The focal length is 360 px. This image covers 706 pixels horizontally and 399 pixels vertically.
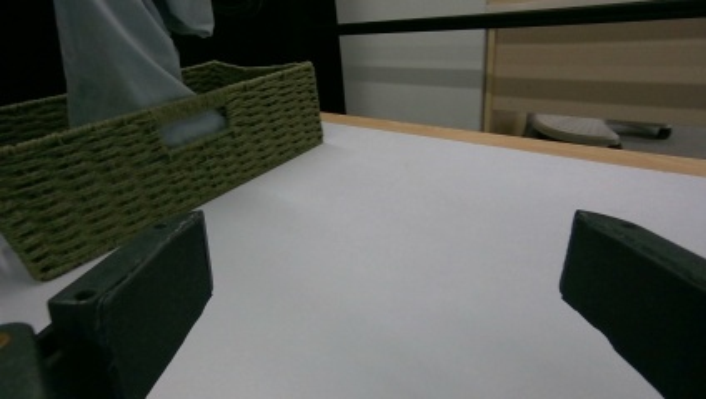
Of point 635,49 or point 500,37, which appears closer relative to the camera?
point 635,49

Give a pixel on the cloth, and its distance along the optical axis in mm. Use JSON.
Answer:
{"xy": [117, 59], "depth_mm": 349}

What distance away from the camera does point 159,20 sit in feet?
1.23

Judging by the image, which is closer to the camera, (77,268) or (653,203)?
(653,203)

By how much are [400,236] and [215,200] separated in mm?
235

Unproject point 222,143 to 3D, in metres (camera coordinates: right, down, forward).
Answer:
(-0.154, -0.066, 0.428)

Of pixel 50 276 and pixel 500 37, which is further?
pixel 500 37

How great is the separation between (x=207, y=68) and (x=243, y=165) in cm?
29.0

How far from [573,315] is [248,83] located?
399 millimetres

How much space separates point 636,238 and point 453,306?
0.607ft

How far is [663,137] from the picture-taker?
5.467 feet

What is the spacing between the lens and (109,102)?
36.5cm

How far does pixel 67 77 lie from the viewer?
356 mm

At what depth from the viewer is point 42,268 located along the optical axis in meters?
0.33

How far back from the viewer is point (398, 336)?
233 mm

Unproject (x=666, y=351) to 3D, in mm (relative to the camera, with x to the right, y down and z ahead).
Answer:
(60, 29, 68)

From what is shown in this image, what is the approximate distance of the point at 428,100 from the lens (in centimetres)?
162.6

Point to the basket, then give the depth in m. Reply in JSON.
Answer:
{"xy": [167, 158], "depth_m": 0.383}

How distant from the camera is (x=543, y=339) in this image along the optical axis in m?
0.22
